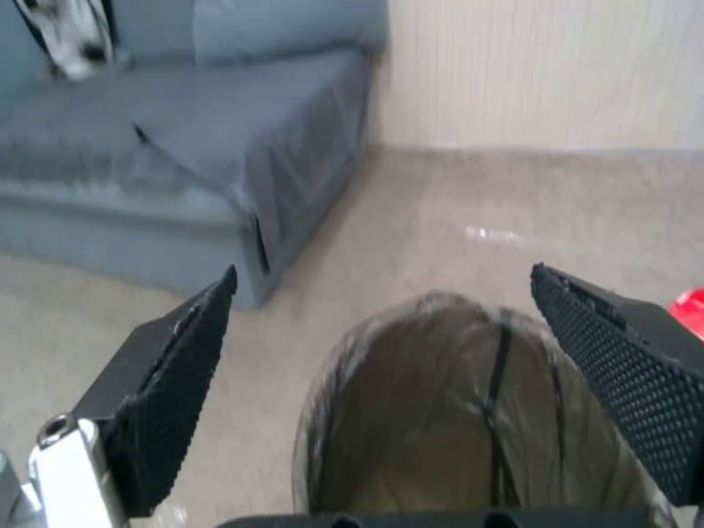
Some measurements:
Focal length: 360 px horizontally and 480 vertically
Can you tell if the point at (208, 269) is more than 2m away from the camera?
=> no
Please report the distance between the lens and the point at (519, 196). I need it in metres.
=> 1.015m
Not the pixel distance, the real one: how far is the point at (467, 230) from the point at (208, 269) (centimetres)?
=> 63.6cm
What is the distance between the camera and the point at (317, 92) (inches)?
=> 34.5in
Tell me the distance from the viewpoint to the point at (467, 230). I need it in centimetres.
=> 92.5cm
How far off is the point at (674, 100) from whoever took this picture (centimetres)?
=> 104.3cm
